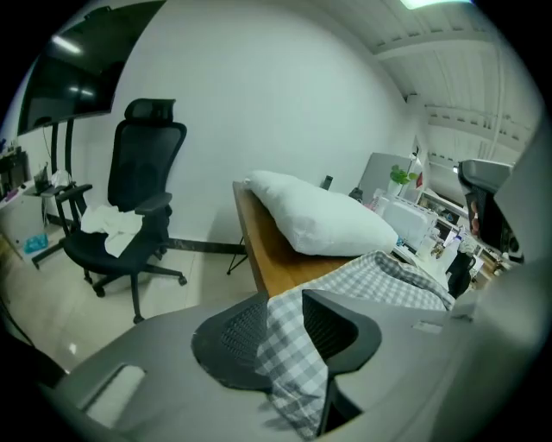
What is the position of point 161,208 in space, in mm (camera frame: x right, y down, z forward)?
(-449, -53, 405)

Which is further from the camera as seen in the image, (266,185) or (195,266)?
(195,266)

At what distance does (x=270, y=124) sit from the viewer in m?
0.821

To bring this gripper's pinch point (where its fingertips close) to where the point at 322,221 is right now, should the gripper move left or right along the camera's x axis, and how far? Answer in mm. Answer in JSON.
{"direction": "right", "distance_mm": 57}

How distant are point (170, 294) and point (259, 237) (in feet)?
2.961

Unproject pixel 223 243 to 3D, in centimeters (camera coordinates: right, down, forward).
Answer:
(-49.6, 19.3, 113.9)

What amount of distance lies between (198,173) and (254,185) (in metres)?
0.602

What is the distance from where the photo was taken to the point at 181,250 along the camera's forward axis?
0.987 m

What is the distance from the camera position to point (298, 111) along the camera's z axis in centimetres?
82.8

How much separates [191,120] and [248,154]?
468 mm

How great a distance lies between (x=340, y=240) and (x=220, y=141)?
95.6 cm

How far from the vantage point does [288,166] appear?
3.334 feet

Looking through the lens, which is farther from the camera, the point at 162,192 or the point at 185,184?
the point at 185,184

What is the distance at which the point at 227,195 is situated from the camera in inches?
37.90

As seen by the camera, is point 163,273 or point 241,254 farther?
point 241,254

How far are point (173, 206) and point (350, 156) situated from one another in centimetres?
168.3

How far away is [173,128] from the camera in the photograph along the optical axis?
0.528 meters

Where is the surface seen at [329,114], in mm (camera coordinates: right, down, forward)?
(456, -943, 900)

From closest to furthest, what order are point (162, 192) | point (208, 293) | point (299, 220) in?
point (299, 220) < point (162, 192) < point (208, 293)

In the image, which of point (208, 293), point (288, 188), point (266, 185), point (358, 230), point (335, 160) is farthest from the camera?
point (335, 160)

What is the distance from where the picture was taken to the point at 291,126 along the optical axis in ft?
2.861

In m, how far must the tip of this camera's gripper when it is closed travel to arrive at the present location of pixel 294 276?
0.094

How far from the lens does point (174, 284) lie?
2.378 ft

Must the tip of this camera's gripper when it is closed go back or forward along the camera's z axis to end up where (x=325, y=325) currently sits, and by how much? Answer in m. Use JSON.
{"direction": "back", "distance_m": 0.047}

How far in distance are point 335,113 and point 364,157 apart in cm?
61.1

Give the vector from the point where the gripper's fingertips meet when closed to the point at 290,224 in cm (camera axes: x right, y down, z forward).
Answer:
(1.1, -5.0, 8.7)

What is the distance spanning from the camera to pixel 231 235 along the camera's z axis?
3.715 feet
